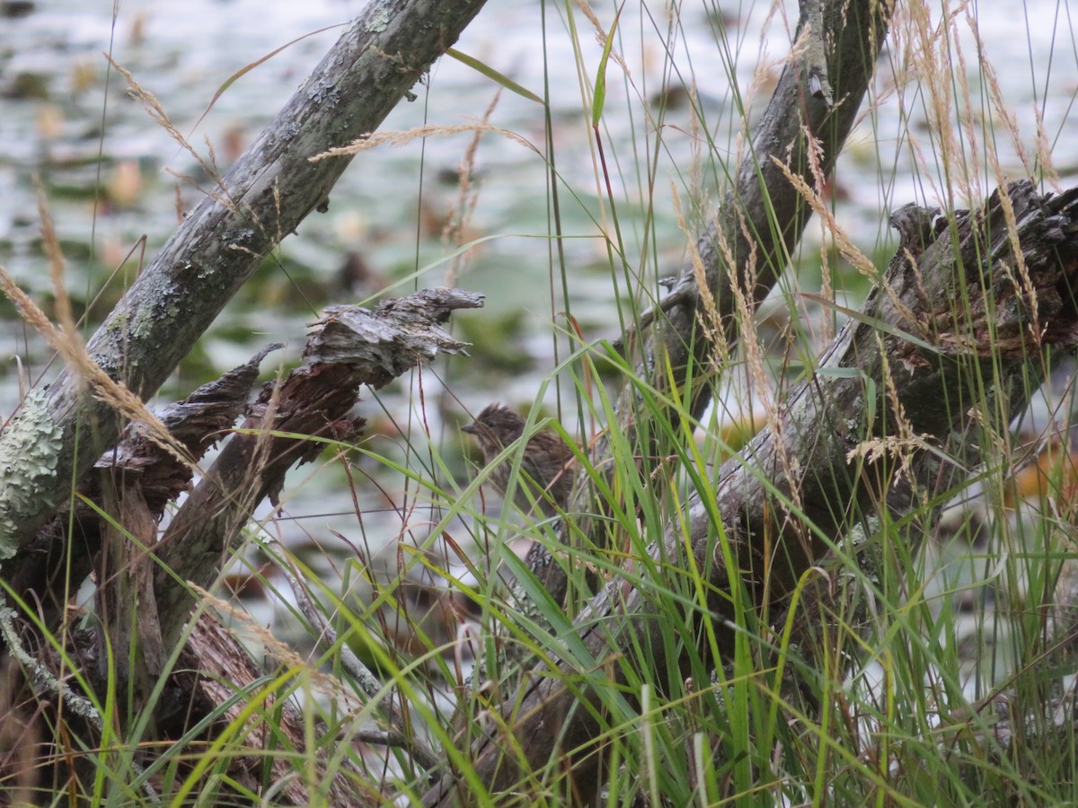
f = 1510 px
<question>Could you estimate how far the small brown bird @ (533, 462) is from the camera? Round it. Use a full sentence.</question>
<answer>In this image, the depth of the small brown bird @ (533, 462) is roughly 1.4 m.</answer>
